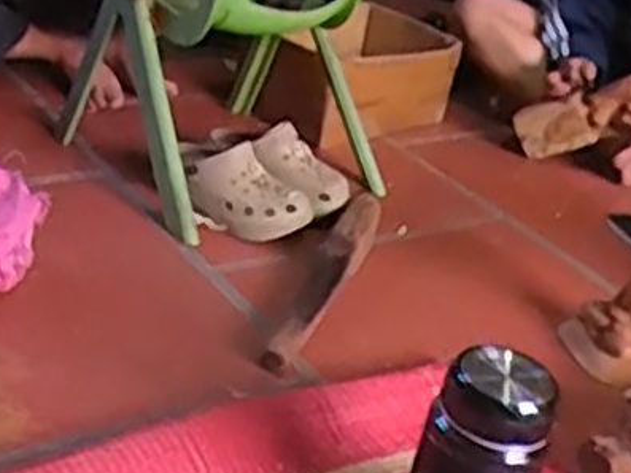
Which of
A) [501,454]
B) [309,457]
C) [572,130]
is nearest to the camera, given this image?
[501,454]

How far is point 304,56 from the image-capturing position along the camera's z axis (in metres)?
1.507

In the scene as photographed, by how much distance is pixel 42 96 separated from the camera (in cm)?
154.2

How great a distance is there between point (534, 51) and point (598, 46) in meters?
0.153

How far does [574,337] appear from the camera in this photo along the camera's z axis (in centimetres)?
123.1

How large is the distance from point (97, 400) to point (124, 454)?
0.376 feet

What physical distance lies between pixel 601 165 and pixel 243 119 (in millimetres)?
585

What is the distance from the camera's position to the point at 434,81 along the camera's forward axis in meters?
1.706

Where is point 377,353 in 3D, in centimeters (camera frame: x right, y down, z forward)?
(6.8, 12.8, 115.3)

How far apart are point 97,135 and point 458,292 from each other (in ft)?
2.062

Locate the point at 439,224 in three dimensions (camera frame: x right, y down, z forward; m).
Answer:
(0.176, -0.017, 1.492)

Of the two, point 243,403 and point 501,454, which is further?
point 243,403

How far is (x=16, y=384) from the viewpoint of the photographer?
101.0cm

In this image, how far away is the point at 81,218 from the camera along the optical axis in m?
1.271

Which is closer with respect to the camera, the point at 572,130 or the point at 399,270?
the point at 399,270

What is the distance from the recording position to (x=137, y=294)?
1147mm

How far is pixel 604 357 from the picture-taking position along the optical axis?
1196 millimetres

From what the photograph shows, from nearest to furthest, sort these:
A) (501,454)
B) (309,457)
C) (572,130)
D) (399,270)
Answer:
(501,454)
(309,457)
(399,270)
(572,130)

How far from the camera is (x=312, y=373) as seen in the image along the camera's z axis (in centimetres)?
110.3

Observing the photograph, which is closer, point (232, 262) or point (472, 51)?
point (232, 262)

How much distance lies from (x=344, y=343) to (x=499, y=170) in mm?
637

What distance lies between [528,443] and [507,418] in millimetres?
27

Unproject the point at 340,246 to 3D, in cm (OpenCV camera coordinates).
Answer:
(3.1, 1.2, 127.8)
